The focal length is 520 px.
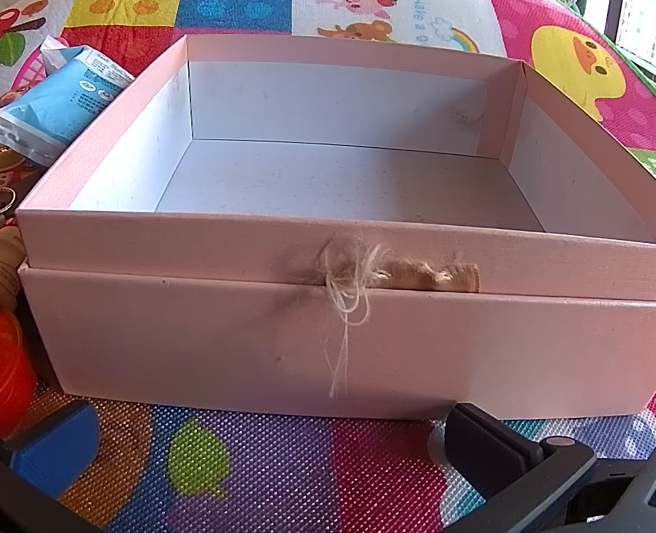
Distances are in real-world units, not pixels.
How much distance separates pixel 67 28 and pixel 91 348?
0.38 metres

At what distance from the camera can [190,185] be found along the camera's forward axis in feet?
0.84

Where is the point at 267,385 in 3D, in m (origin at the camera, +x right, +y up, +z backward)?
(-0.017, -0.033, -0.145)

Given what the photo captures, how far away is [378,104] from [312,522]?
0.23m

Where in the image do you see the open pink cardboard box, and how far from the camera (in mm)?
(364, 286), 110 mm

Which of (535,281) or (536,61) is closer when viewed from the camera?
(535,281)

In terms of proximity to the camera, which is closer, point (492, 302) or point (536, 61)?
point (492, 302)

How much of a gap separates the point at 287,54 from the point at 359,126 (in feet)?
0.19

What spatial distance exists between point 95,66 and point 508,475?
25.4cm

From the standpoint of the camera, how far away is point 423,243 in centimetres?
10.9

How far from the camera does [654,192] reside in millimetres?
146

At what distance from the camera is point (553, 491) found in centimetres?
7.2

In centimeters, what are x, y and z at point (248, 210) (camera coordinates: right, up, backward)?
(-3.6, 2.6, -24.0)

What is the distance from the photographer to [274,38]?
273mm

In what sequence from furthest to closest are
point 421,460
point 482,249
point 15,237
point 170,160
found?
point 170,160 → point 15,237 → point 421,460 → point 482,249

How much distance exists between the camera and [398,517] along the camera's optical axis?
0.13 meters

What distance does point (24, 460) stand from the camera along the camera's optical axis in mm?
82

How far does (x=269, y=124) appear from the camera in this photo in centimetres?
30.1
